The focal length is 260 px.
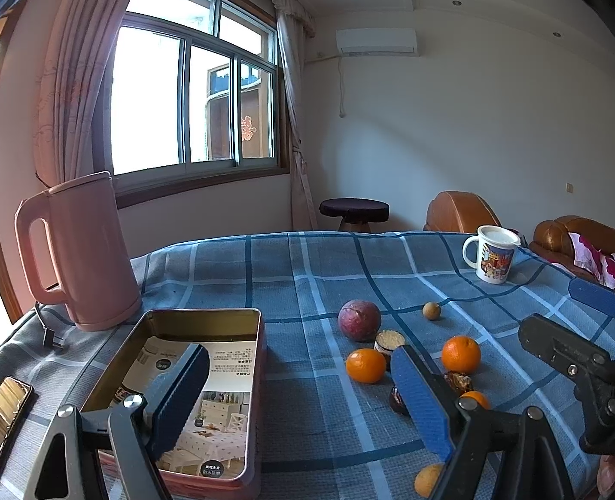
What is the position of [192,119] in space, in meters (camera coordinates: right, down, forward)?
(-0.711, -0.844, 1.417)

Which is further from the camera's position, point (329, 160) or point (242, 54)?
point (329, 160)

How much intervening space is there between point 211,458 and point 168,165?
1.480 metres

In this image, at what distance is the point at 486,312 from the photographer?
1.129 feet

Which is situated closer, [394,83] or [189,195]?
[189,195]

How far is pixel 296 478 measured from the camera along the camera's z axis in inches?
5.50

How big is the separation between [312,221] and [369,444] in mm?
2523

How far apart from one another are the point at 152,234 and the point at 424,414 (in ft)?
4.453

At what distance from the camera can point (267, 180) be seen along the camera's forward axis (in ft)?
7.084

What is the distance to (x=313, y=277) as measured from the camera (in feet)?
1.452

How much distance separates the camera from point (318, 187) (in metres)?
2.768

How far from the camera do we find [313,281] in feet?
1.407

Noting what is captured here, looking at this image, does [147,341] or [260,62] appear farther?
[260,62]

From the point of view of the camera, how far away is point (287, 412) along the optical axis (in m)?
0.204

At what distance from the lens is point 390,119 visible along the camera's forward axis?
2.282 metres

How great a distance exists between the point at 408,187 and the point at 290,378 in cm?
253.5

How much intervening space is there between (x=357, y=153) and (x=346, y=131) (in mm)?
257

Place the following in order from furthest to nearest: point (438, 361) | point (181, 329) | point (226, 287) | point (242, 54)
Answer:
point (242, 54) > point (226, 287) > point (181, 329) > point (438, 361)

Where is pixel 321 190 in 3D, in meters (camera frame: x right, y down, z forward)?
(0.146, -0.631, 2.775)

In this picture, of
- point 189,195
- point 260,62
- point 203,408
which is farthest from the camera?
point 260,62

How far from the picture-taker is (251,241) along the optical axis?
1.620 feet

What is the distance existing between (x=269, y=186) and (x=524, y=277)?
6.715 feet

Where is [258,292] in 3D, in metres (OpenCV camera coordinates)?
(-0.078, 0.067, 0.413)
